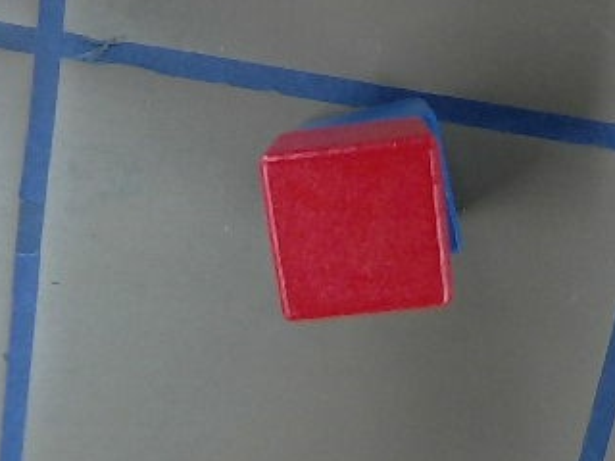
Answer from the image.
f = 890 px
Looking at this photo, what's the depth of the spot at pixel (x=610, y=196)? 339 millimeters
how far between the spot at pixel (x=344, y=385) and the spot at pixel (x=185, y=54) 146 millimeters
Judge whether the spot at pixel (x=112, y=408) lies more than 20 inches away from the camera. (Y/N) N
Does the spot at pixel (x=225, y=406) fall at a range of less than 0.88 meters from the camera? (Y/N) Y
